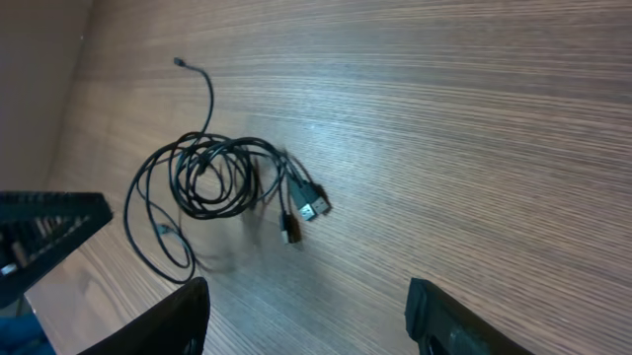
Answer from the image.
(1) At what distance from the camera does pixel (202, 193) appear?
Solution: It's 398 millimeters away.
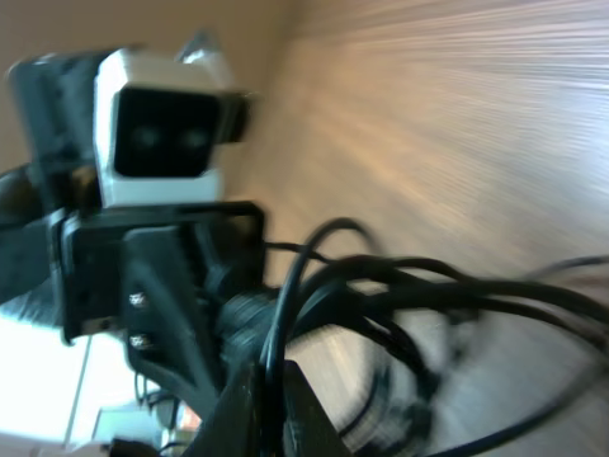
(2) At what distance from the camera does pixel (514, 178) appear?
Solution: It's 238 millimeters away.
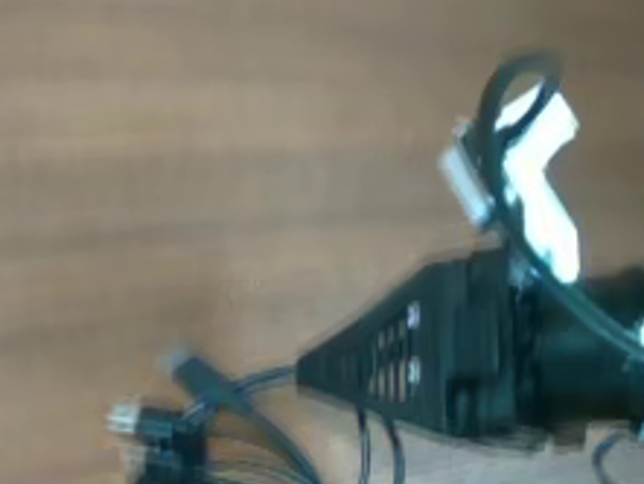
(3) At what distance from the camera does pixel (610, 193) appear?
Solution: It's 615 millimeters away.
